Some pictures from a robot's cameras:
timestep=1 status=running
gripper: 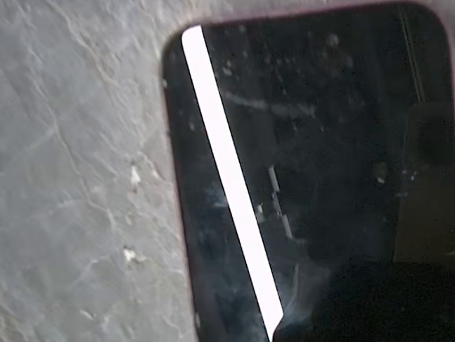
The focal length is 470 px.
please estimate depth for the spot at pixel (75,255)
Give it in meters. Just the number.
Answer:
0.15
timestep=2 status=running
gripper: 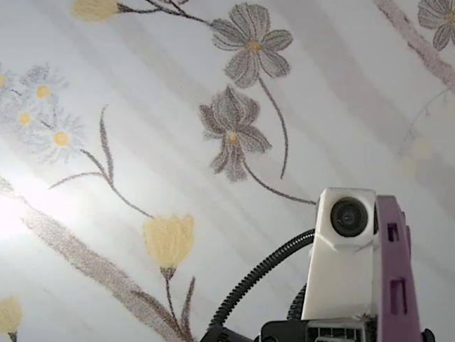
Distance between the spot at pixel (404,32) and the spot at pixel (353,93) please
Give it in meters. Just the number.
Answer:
0.11
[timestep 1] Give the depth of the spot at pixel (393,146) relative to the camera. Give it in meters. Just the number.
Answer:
0.11
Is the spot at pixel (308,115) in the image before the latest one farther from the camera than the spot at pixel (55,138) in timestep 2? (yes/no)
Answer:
no
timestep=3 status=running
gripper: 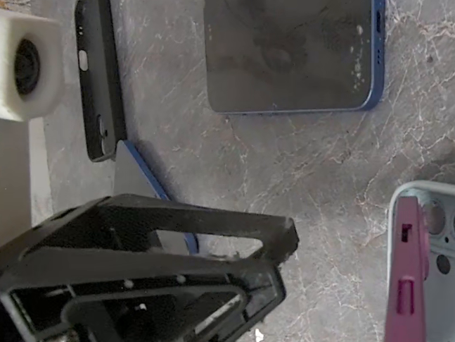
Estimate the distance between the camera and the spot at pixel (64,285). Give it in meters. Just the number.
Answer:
0.18
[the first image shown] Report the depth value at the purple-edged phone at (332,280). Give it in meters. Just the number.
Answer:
0.12
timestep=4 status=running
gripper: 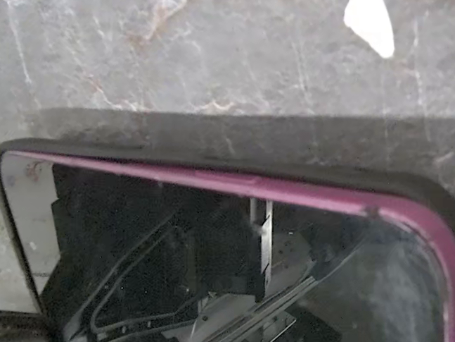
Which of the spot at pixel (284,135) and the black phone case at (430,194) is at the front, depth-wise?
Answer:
black phone case at (430,194)
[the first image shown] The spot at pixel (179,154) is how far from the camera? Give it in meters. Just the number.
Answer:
0.13
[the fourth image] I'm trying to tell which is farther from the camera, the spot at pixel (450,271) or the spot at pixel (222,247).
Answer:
spot at pixel (222,247)
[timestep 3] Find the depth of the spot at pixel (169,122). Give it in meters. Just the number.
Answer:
0.41
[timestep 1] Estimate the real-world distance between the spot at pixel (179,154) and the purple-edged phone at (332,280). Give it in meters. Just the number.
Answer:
0.05
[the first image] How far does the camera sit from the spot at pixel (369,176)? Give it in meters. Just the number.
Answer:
0.11
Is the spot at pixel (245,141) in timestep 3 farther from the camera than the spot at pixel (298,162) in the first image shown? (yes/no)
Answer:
yes
